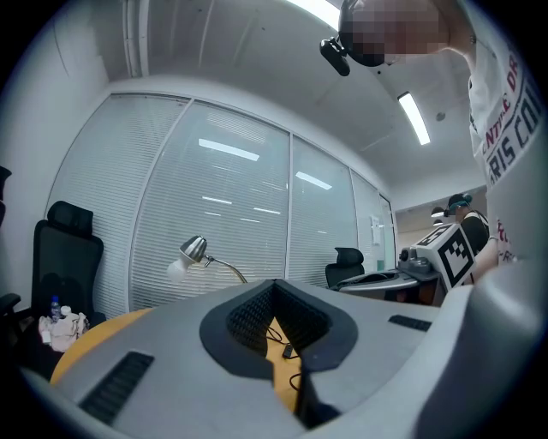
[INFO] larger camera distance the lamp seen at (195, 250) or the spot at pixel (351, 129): The spot at pixel (351, 129)
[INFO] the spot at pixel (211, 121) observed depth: 36 in
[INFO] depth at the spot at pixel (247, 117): 43 in
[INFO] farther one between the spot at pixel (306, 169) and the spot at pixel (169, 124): The spot at pixel (306, 169)
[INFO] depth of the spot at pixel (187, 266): 10 in
